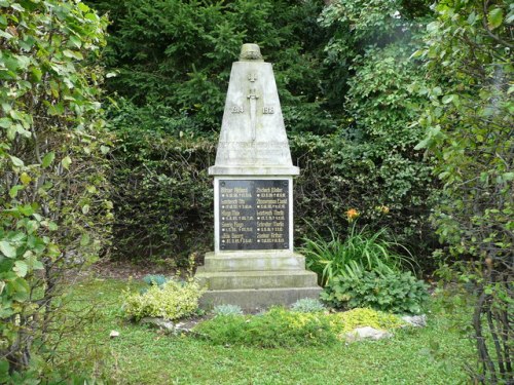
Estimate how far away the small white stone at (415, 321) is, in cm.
595.5
